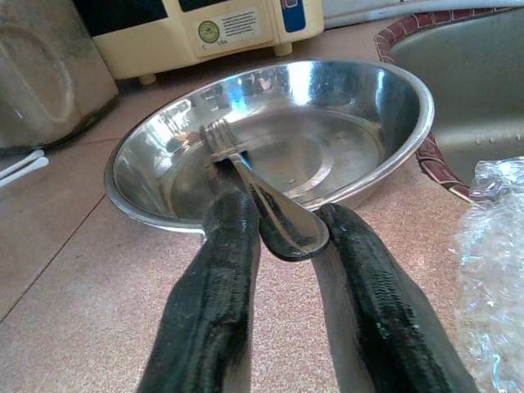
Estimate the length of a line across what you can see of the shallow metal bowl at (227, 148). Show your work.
True size ≈ 16.1 cm
Edges: (105, 170), (432, 114)
Size in pixels = √((432 − 105)² + (170 − 114)²) = 332 px
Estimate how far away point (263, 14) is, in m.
0.289
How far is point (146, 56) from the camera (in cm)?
32.2
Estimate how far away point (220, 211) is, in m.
0.085
